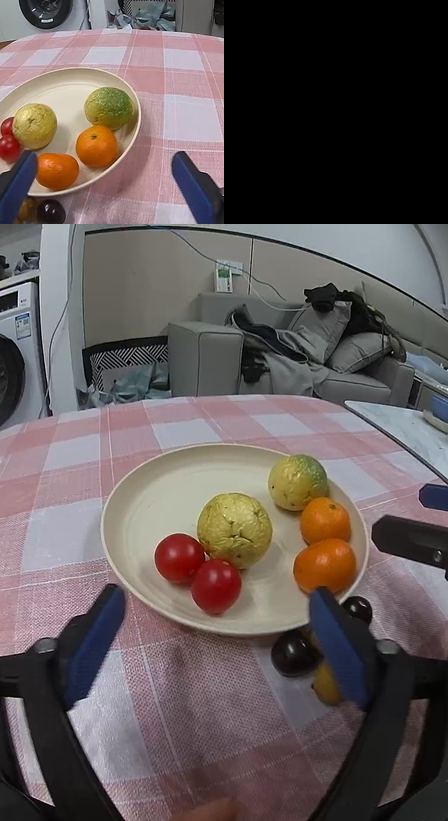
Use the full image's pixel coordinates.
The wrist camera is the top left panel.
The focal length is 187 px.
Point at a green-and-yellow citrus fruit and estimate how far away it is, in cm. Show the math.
Location: (109, 108)
Endpoints: (85, 101), (132, 114)
Size in the image = sqrt((132 - 85)^2 + (114 - 101)^2) = 49 px
Physical size: about 5.1 cm
Distance = focal length * physical size / size in the image = 187 * 5.1 / 49 = 19.5 cm
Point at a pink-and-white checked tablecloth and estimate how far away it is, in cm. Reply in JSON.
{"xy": [203, 113], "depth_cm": 21.6}
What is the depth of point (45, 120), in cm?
18.3
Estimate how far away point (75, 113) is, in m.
0.239
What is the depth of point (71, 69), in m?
0.280
